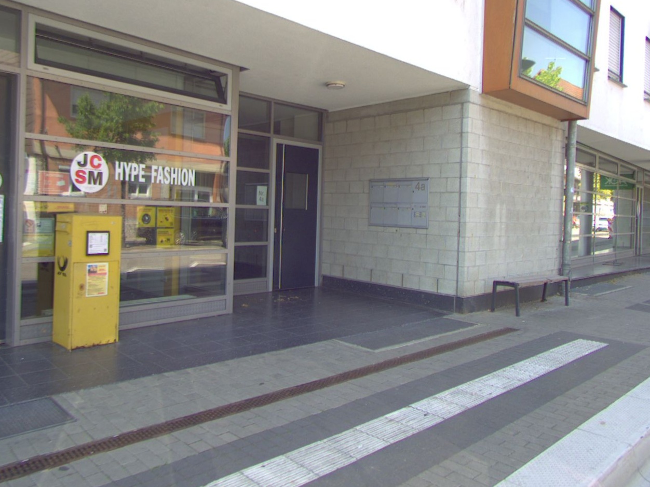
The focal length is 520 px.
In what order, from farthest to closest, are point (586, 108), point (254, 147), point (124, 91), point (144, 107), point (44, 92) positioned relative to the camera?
point (254, 147) → point (586, 108) → point (144, 107) → point (44, 92) → point (124, 91)

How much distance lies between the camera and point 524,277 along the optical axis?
7.79 m

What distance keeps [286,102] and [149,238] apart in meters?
3.45

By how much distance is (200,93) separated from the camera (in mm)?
5929

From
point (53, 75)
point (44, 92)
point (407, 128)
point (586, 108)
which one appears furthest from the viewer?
point (586, 108)

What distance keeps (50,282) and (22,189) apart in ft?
2.91

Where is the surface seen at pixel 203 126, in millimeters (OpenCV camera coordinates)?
(-1698, -1567, 7002)

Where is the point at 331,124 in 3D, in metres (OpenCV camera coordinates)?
(0.10, -2.01, 8.98)

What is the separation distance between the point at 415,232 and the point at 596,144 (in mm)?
7833

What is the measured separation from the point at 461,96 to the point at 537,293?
3638 mm

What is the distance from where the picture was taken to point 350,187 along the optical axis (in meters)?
8.74

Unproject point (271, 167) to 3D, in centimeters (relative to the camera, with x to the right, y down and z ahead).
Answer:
(-86, -118, 820)

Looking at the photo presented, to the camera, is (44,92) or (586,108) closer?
(44,92)

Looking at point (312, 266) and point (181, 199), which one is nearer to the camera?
point (181, 199)

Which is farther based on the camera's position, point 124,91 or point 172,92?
point 172,92

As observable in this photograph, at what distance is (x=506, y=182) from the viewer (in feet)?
26.3

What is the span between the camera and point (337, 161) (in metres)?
8.89

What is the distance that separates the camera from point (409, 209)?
25.9 ft

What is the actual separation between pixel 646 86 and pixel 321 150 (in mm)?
8695

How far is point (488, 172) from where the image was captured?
300 inches

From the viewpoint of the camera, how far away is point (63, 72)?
15.3 ft

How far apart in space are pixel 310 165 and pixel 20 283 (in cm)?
530

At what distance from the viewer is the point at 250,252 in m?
10.5
